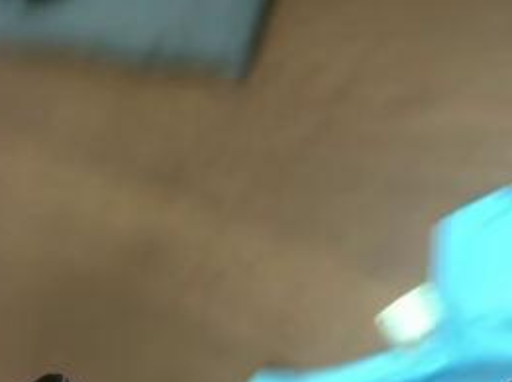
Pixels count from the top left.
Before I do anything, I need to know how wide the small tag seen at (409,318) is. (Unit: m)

0.028

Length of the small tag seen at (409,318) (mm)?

41

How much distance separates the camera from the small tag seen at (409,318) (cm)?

38.8

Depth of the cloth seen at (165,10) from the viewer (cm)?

45.6

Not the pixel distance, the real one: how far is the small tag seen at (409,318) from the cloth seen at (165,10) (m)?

0.270

